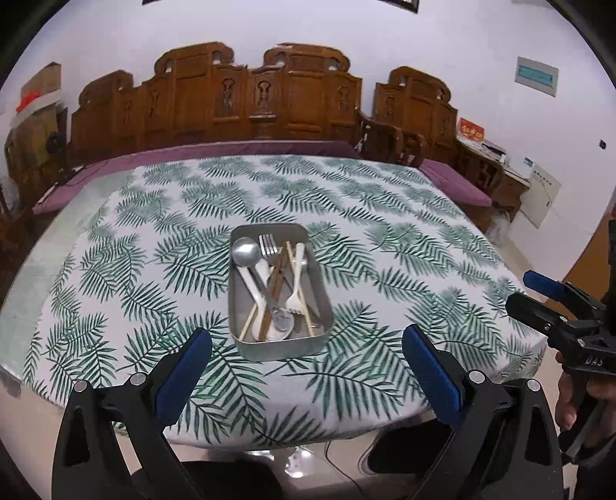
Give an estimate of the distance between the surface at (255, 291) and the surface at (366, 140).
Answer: 117.4cm
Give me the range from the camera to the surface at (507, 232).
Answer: 142.3cm
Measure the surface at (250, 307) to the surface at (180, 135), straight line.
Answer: 135.5cm
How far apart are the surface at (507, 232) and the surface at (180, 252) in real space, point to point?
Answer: 215.7cm
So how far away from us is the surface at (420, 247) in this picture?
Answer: 47.4cm
